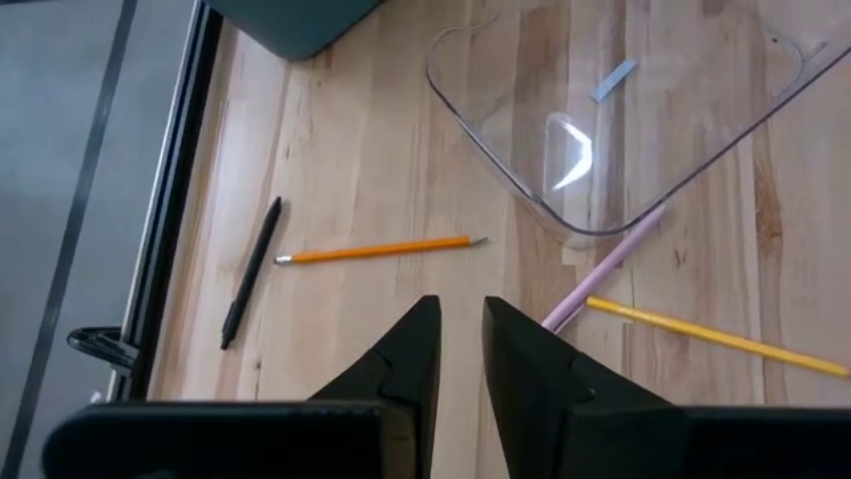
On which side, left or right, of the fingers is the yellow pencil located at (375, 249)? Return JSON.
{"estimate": "left"}
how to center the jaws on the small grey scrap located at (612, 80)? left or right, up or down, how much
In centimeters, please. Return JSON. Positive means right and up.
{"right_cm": 13.9, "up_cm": 6.1}
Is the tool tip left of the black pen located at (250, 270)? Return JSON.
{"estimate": false}
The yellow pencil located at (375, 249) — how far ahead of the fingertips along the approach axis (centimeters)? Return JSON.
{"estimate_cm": 24.8}
